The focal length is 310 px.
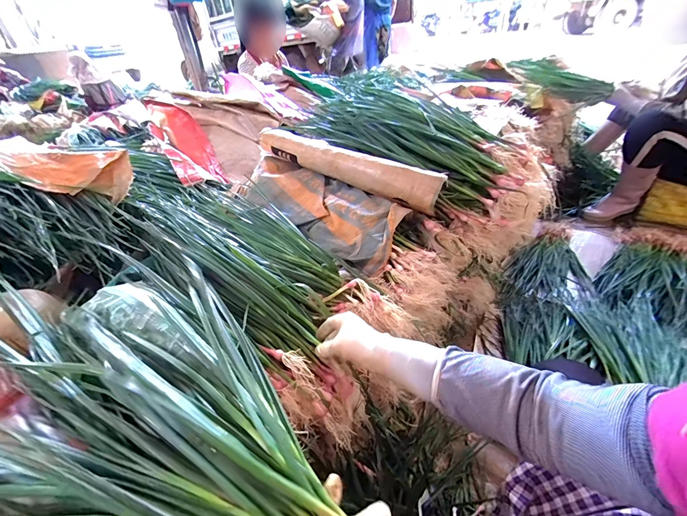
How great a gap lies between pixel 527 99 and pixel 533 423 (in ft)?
4.266

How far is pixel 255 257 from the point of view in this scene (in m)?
0.583

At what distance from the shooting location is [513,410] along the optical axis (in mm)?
325

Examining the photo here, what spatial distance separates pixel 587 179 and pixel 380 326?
6.123 feet

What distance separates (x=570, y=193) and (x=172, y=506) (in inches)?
82.45

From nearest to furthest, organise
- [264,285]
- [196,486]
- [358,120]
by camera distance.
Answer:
[196,486] → [264,285] → [358,120]

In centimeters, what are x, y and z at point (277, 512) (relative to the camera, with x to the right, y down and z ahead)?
(-5.6, 21.6, 26.5)

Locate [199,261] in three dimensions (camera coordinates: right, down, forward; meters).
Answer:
(-0.253, 0.006, 0.548)

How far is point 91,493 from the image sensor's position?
271 mm

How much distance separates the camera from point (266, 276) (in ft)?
1.756

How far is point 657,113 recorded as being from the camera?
1.342 metres

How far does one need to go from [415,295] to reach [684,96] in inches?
65.39

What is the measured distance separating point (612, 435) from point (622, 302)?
3.639 feet

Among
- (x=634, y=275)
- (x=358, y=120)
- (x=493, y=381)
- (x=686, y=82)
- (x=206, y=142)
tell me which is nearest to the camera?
(x=493, y=381)

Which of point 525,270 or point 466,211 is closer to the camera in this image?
point 466,211

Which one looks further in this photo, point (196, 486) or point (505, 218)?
point (505, 218)

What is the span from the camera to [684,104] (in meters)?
1.299

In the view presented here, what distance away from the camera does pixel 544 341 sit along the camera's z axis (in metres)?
0.901

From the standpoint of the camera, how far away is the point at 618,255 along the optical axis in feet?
4.176

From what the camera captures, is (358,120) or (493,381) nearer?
(493,381)

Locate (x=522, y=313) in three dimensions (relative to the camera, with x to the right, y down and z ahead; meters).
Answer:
(0.628, 0.196, 1.095)

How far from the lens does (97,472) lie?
0.290 meters

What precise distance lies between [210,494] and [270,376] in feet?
0.629
